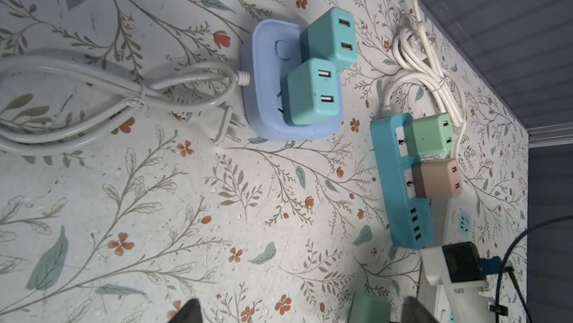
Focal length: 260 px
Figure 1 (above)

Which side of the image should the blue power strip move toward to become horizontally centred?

Left.

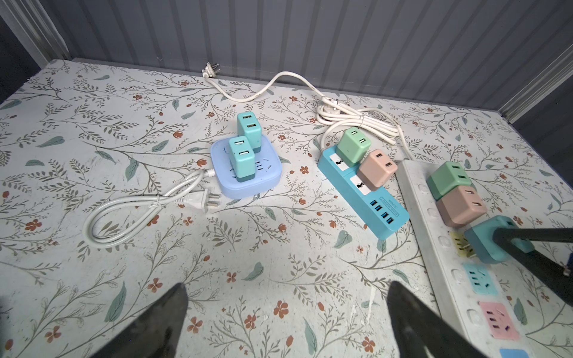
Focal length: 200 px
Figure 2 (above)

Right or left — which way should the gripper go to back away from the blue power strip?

Left.

